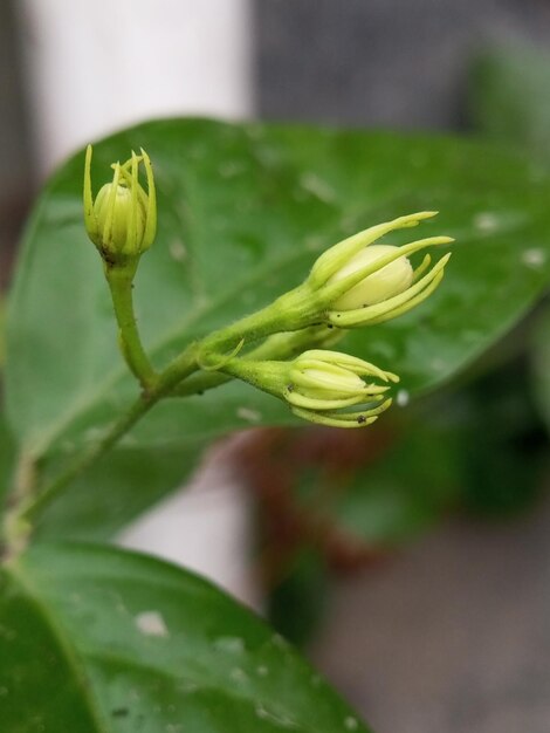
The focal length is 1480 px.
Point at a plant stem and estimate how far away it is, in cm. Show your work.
Position in the image: (95, 451)
Edges: (8, 538), (196, 353)
Apparent size = √((196 - 8)² + (538 - 353)²) = 264 px
Actual size ≈ 3.1 cm
Depth = focal length × actual size / apparent size = 1480 × 3.1 / 264 = 17.4 cm
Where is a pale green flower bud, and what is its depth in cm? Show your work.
Position in the image: (320, 384)
Edges: (210, 365), (390, 398)
Apparent size = √((390 - 210)² + (398 - 365)²) = 183 px
Actual size ≈ 1.9 cm
Depth = focal length × actual size / apparent size = 1480 × 1.9 / 183 = 15.4 cm
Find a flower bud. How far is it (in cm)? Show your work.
Position in the image: (375, 275)
Edges: (316, 300), (453, 240)
Apparent size = √((453 - 316)² + (300 - 240)²) = 150 px
Actual size ≈ 1.6 cm
Depth = focal length × actual size / apparent size = 1480 × 1.6 / 150 = 15.8 cm
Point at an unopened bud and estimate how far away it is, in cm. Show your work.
Position in the image: (122, 211)
Edges: (117, 264), (132, 152)
Apparent size = √((132 - 117)² + (264 - 152)²) = 113 px
Actual size ≈ 1.2 cm
Depth = focal length × actual size / apparent size = 1480 × 1.2 / 113 = 15.7 cm
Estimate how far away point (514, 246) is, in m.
0.21
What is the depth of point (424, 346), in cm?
19.6
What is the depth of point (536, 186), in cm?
22.4
